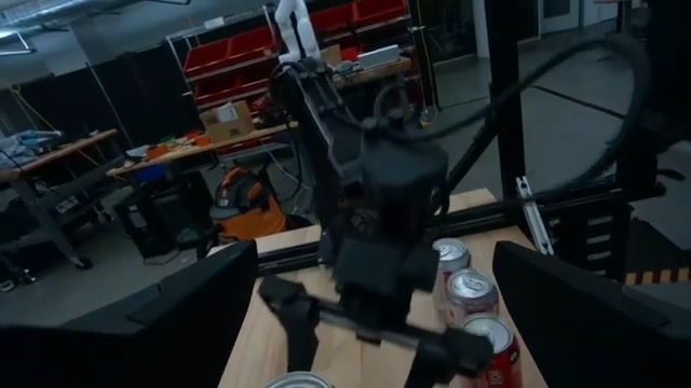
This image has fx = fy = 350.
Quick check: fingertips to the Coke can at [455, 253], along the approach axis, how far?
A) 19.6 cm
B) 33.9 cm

B

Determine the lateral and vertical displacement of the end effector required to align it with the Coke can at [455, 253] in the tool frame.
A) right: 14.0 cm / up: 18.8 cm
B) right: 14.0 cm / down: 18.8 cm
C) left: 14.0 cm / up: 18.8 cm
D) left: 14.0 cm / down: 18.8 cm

B

